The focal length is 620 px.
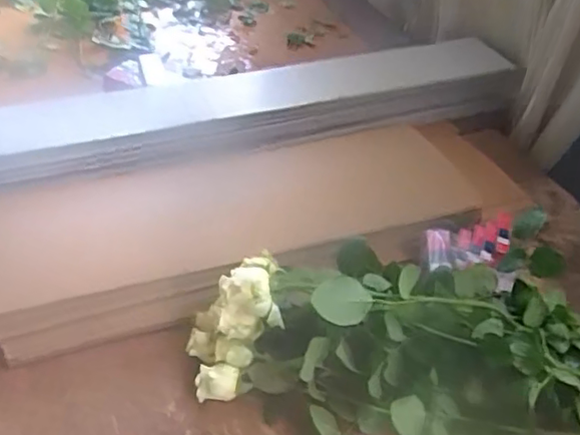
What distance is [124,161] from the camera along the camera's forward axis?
2.847 feet

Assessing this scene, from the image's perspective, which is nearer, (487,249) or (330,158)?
(487,249)

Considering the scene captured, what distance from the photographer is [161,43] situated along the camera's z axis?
4.017 feet

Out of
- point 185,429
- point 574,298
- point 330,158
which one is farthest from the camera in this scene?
point 330,158

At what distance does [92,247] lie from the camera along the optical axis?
825 millimetres

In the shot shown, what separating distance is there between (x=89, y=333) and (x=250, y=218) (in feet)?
0.903

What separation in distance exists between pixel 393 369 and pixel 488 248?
0.816 ft

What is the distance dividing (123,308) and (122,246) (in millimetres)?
148

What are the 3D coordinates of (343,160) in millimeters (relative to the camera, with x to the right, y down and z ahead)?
(78, -83, 916)

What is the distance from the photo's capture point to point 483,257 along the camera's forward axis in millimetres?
800

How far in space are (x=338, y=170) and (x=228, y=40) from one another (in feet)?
1.632

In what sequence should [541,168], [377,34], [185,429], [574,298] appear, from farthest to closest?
[377,34] > [541,168] > [574,298] > [185,429]

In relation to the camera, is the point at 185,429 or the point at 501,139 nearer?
the point at 185,429

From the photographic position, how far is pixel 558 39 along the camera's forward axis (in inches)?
42.16

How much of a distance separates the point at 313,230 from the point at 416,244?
0.141 m

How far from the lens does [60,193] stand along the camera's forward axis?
844 millimetres

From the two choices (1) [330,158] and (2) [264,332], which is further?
(1) [330,158]

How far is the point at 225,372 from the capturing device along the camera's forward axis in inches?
25.49

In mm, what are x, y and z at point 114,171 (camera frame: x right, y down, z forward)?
(-247, -64, 867)

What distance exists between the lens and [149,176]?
2.879 ft

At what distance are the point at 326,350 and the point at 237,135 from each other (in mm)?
402

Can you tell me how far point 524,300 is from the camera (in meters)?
0.742

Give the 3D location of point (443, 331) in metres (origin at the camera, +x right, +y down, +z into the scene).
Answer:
(0.167, 0.124, 0.678)
